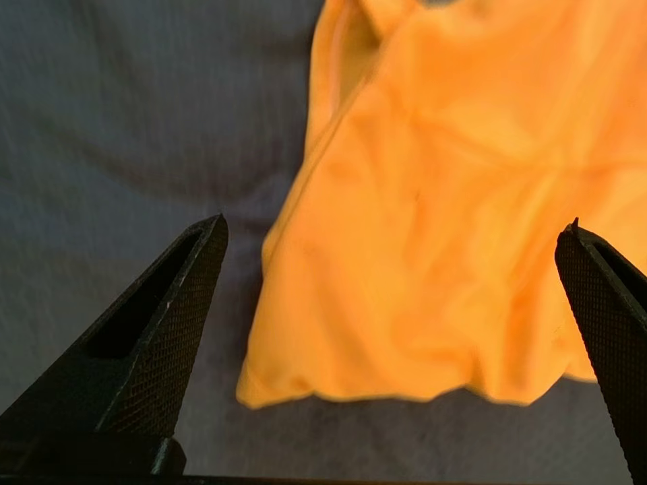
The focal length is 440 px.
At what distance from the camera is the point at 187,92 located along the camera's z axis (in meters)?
0.163

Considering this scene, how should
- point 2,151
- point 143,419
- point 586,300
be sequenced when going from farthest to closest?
point 2,151
point 586,300
point 143,419

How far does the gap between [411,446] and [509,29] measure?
0.182 metres

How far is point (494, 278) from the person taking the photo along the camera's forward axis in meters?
0.183

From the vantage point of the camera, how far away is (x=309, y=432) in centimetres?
17.3

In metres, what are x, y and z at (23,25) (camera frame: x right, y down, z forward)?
(-0.097, -0.071, 0.150)

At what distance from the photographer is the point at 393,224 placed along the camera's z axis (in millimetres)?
175

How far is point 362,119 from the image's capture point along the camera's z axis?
16.3cm

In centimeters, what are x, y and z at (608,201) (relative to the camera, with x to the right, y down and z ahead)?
(13.0, -1.9, 18.8)

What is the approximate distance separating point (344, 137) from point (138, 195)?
75mm

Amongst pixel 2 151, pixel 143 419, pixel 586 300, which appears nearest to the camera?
pixel 143 419

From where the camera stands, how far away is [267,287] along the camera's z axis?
0.151m

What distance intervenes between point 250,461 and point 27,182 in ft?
0.409

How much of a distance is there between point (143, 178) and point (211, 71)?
0.155ft

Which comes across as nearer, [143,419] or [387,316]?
[143,419]

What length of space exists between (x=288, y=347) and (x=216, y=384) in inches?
1.35

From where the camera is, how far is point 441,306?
177 millimetres

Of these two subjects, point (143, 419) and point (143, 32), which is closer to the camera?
point (143, 419)

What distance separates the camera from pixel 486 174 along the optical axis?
0.593 ft

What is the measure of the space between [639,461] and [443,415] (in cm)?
12.3

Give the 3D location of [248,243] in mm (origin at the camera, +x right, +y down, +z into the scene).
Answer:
(-28, 0, 166)

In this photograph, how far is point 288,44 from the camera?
17.6cm

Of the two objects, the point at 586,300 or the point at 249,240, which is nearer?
the point at 586,300
